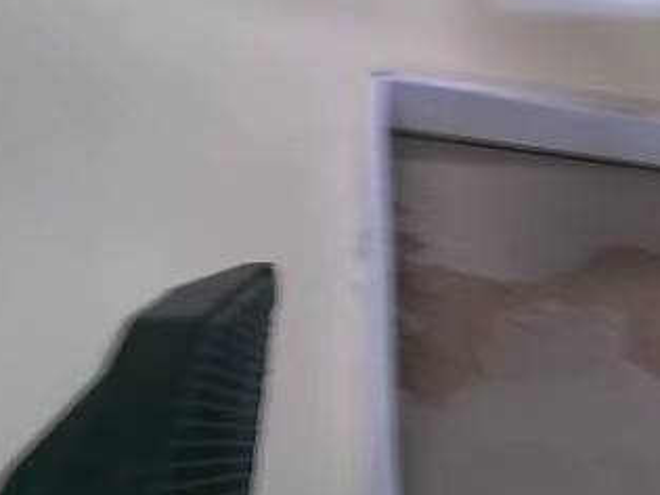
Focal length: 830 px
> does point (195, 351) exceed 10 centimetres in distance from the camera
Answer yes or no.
no
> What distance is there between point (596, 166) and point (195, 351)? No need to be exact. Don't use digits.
fifteen centimetres
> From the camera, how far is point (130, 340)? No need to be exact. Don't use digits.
eight centimetres
